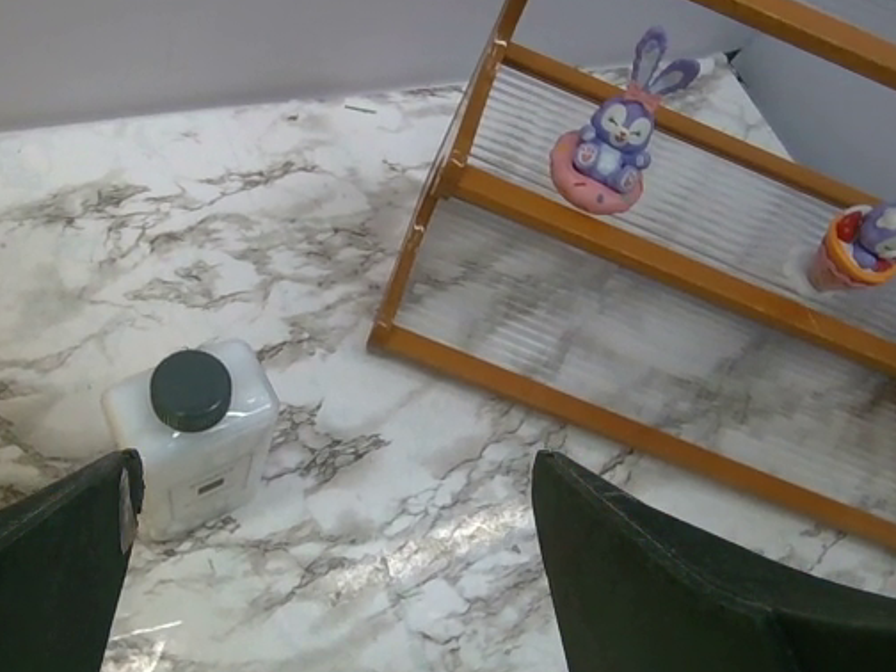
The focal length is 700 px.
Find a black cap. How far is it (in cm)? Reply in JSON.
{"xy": [191, 384], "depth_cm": 30.6}
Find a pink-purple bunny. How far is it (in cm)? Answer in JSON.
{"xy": [610, 157], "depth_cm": 41.9}
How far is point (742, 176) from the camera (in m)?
0.478
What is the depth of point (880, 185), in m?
0.723
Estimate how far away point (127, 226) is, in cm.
53.9
